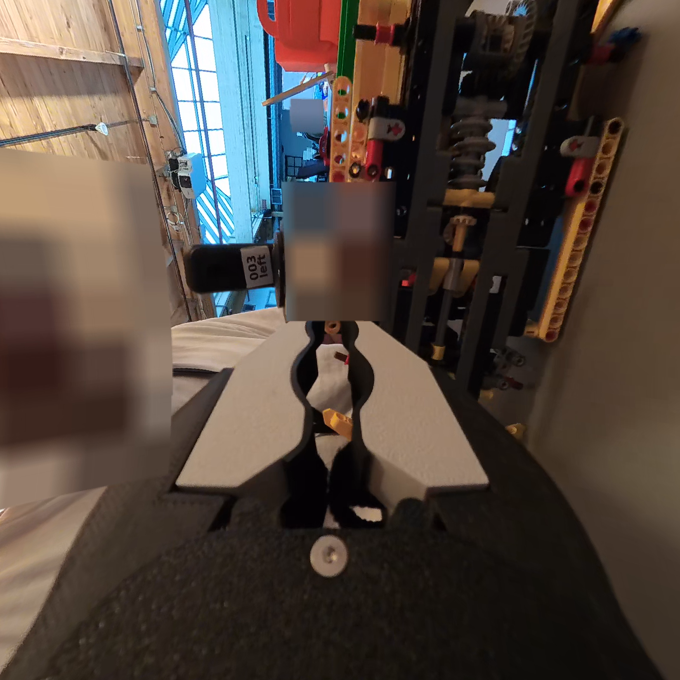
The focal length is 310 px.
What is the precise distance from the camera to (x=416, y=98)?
14.3cm

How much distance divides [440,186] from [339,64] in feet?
2.305

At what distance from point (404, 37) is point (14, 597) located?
0.440m

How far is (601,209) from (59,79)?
4885 mm

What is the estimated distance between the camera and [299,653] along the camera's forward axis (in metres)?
0.040

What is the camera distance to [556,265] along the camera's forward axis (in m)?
0.165

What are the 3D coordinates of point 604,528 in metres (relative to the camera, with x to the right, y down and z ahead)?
(0.118, 0.084, 0.142)

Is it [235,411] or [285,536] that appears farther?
[235,411]

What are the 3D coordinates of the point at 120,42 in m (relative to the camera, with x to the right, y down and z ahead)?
(-2.565, -3.470, 3.596)

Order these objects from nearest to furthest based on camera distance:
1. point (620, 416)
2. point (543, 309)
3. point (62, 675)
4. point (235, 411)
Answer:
point (62, 675), point (235, 411), point (620, 416), point (543, 309)

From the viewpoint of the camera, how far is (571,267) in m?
0.158

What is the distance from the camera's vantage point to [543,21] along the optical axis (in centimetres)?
13.4

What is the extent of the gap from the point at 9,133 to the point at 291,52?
3311 mm

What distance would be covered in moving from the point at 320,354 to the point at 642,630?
0.354m

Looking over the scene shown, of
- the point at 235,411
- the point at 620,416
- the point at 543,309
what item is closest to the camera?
the point at 235,411

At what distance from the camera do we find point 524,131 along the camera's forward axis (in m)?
0.146

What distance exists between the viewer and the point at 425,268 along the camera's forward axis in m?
0.164

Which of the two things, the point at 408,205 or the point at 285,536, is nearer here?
the point at 285,536

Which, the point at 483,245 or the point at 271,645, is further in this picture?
the point at 483,245

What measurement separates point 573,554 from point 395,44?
192 millimetres

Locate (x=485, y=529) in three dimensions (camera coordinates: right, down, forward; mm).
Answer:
(26, 34, 57)

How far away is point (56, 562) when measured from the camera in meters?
0.245

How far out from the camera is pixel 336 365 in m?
0.421
